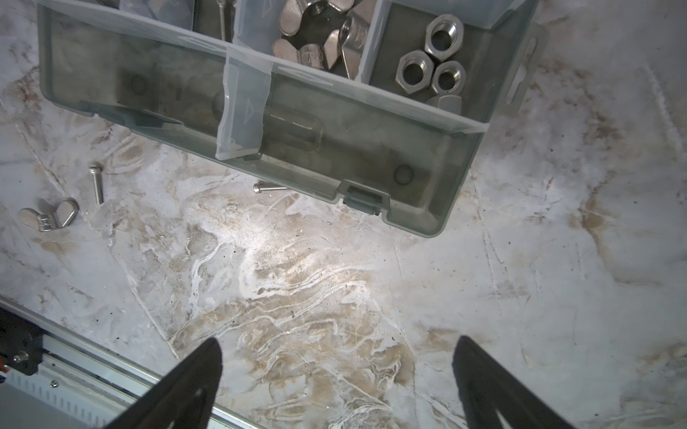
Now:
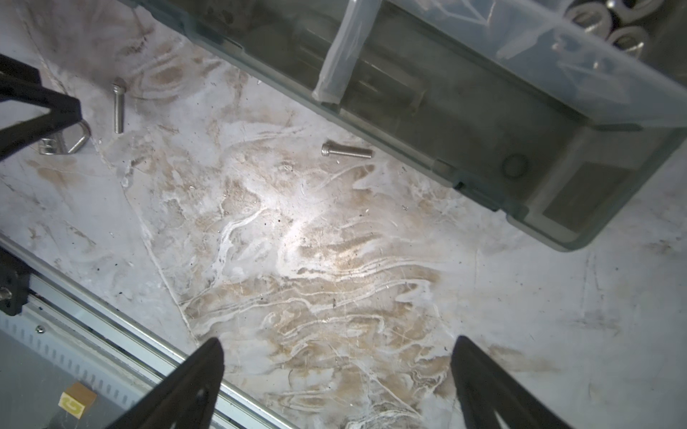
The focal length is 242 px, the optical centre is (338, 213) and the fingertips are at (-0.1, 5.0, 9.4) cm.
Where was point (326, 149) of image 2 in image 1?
[257, 188]
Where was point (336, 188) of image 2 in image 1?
[273, 217]
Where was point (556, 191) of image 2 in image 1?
[434, 189]
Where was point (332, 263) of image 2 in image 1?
[284, 280]
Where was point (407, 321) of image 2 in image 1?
[356, 319]
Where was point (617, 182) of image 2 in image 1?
[455, 177]
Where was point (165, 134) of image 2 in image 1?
[136, 198]
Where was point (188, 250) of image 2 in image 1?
[167, 289]
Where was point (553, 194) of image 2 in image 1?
[433, 192]
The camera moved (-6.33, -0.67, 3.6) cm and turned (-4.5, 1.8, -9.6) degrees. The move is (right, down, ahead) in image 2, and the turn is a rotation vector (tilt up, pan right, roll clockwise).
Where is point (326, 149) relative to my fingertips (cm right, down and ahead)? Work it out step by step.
Same point in image 1: (257, 188)
Lens distortion: small
With the camera's turn undone = (257, 188) rotated by (4.5, -1.8, 9.6) degrees = (254, 154)
Parallax in x = 254 - 326 = -72 px
Pixels from centre = 254 - 338 = -84 px
Depth = (focal length * move right - pixels from centre * move ahead) / parallax = (242 * (-6.33) - (-84) * 3.6) / (-72) = (-1531.86 - (-302.4)) / (-72) = -1229.46 / (-72) = 17.1 cm
Right of the camera ~ -0.8 cm
Down from the camera ~ -4.2 cm
Offset = (right, down, depth) - fingertips = (-0.8, -4.2, 17.1) - (-0.1, 5.0, 9.4) = (-0.7, -9.2, 7.7) cm
Between the fingers? no
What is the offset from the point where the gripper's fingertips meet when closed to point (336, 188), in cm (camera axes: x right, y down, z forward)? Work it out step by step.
Same point in image 1: (273, 217)
Lens distortion: small
With the camera's turn undone = (273, 217) rotated by (4.5, -1.8, 9.6) degrees = (266, 186)
Parallax in x = 266 - 336 = -70 px
Pixels from centre = 266 - 338 = -72 px
Depth = (focal length * move right - pixels from centre * move ahead) / parallax = (242 * (-6.33) - (-72) * 3.6) / (-70) = (-1531.86 - (-259.2)) / (-70) = -1272.66 / (-70) = 18.2 cm
Right of the camera ~ -0.2 cm
Down from the camera ~ -1.7 cm
Offset = (right, down, depth) - fingertips = (-0.2, -1.7, 18.2) - (-0.1, 5.0, 9.4) = (-0.1, -6.7, 8.8) cm
Between the fingers? no
